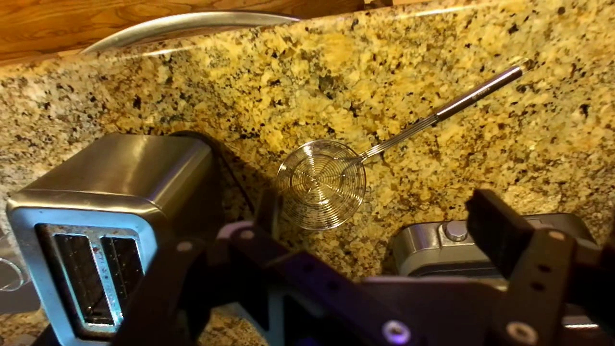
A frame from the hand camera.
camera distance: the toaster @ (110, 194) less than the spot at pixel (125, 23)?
Yep.
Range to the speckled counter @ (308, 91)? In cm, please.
50 cm.
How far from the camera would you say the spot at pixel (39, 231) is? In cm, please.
39 cm.
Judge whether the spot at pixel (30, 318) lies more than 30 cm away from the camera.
Yep.
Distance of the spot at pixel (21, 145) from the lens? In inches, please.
22 in.
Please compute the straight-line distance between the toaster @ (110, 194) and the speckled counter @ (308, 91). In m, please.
0.28 m.
